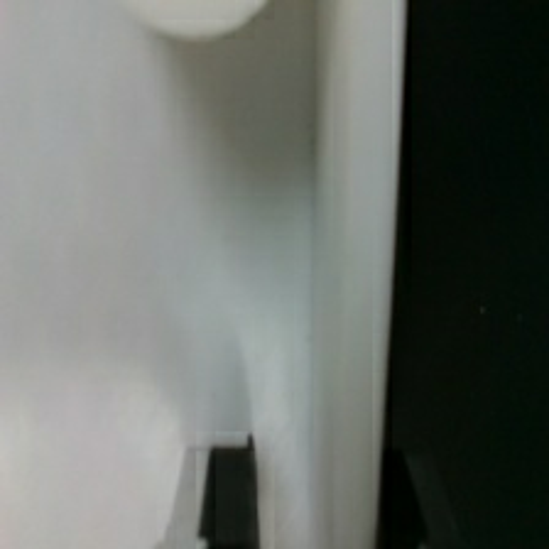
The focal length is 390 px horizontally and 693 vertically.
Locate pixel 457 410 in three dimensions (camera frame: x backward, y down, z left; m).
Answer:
(-0.096, 0.019, -0.044)

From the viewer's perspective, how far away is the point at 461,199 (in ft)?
0.283

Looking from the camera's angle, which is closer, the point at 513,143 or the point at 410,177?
the point at 410,177

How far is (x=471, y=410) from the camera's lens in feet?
0.316

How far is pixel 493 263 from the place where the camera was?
90 millimetres

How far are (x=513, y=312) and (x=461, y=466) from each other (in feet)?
0.083

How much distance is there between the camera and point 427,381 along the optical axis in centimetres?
8.6

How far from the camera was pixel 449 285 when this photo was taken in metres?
0.090

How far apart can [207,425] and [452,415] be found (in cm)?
6.3

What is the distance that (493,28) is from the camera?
0.080 meters

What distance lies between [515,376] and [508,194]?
0.027 meters

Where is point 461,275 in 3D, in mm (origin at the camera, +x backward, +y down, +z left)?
(-90, 1, -42)

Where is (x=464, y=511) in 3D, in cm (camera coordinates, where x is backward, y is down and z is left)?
(-10.2, 3.5, -4.9)

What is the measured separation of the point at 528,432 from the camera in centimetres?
10.0

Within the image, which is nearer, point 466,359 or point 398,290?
point 398,290

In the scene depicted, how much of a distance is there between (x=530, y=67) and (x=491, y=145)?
0.039 feet

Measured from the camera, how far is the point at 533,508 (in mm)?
104

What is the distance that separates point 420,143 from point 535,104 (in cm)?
3.5

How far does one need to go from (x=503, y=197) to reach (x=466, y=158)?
0.035 ft

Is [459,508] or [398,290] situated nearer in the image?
[398,290]

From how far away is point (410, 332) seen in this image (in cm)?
7.5
